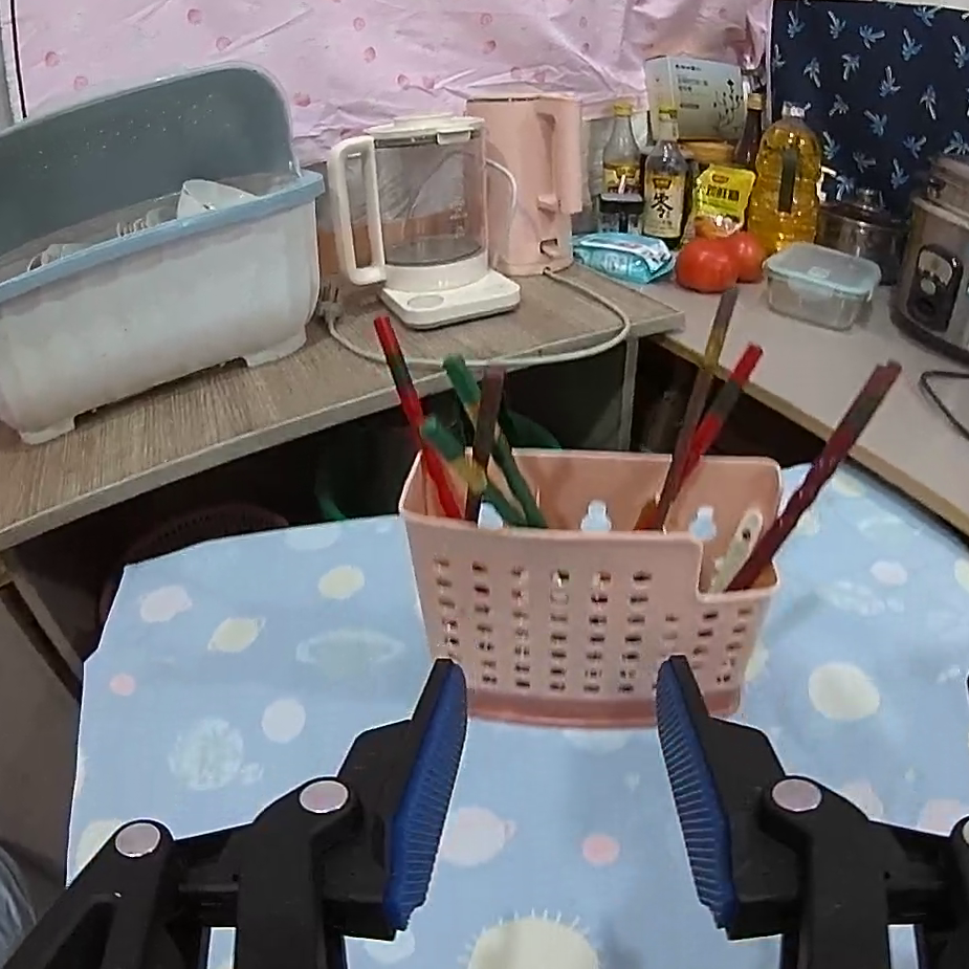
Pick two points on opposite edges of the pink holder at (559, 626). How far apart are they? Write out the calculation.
Physical size ≈ 17.7 cm
Edges: (416, 582), (771, 596)
Apparent size = √((771 − 416)² + (596 − 582)²) = 355 px
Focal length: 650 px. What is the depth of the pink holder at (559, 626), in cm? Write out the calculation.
Depth = focal length × physical size / apparent size = 650 × 17.7 / 355 = 32.4 cm
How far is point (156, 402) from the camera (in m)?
0.553
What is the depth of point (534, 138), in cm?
70.1
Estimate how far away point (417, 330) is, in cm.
67.1
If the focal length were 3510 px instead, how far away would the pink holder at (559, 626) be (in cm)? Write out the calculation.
Depth = focal length × physical size / apparent size = 3510 × 17.7 / 355 = 175.0 cm
